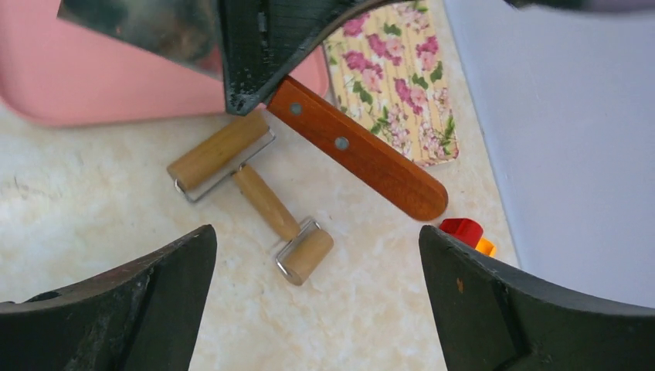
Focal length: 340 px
Would shifting the red-brown wooden handle to the right, in the camera's view, reduce its clearance from the double-ended wooden roller? Answer: No.
In a depth map from this camera where larger values mean farther, would the double-ended wooden roller have a smaller value than the red-brown wooden handle? Answer: No.
If the camera fired its flash, would the double-ended wooden roller catch less of that light than the red-brown wooden handle? Answer: Yes.
If the double-ended wooden roller rolls and bumps the red-brown wooden handle, does the red-brown wooden handle get pushed left or right as the camera sees it? Answer: Right.
